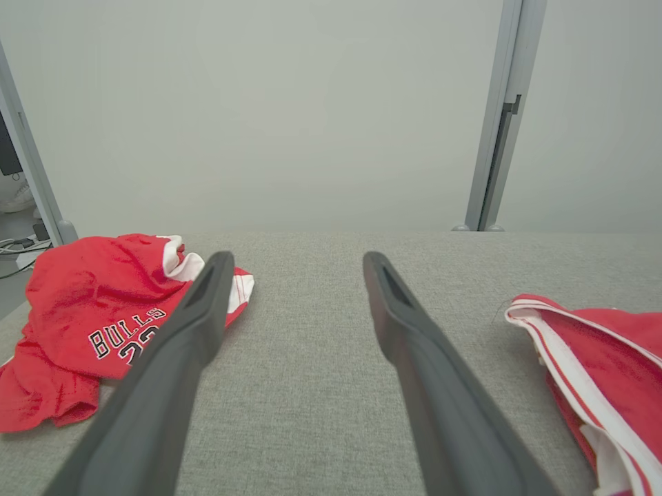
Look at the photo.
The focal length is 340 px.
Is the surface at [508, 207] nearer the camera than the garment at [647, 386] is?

no

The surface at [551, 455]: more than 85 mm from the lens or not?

yes

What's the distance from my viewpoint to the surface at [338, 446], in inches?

around 7.8 in

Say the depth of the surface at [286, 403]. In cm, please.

around 22.0 cm

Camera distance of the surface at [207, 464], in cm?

around 18.9 cm

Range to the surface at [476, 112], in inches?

around 24.9 in

